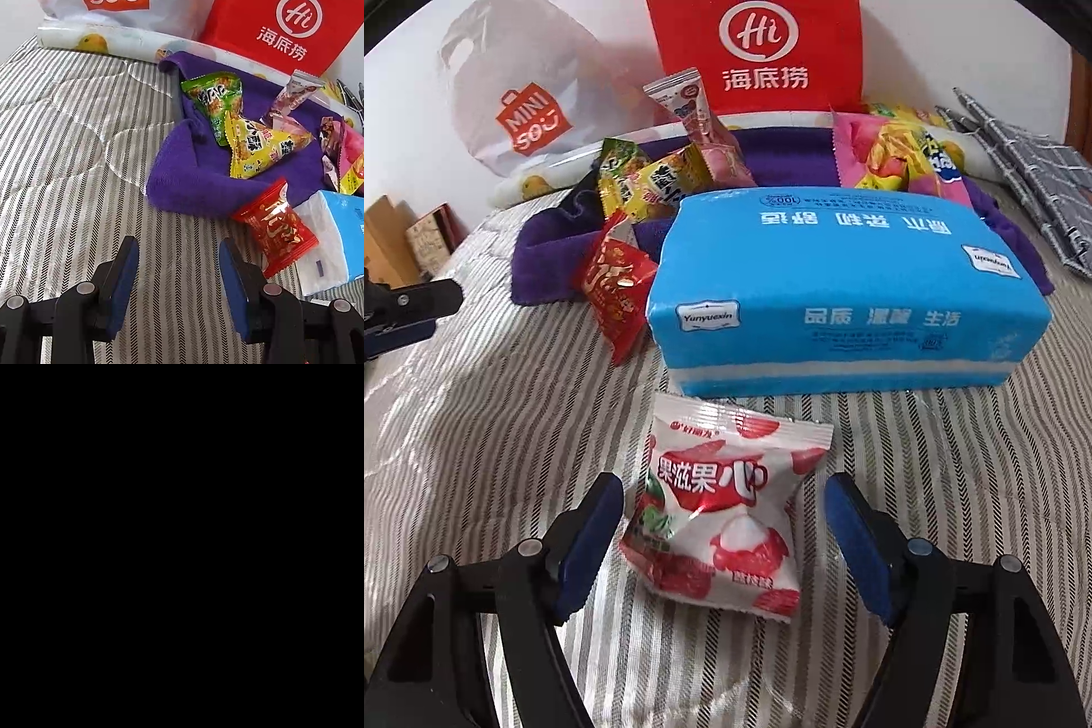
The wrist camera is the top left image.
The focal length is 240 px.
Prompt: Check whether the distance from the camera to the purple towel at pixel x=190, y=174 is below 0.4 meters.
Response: Yes.

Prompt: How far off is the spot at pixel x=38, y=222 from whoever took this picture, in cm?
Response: Roughly 15.1 centimeters.

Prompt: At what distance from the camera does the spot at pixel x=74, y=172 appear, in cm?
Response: Roughly 18.5 centimeters.

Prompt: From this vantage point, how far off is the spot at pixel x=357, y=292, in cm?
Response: Roughly 20.7 centimeters.

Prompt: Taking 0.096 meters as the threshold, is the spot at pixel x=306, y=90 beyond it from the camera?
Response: Yes.

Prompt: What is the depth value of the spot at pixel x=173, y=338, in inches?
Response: Roughly 5.4 inches.

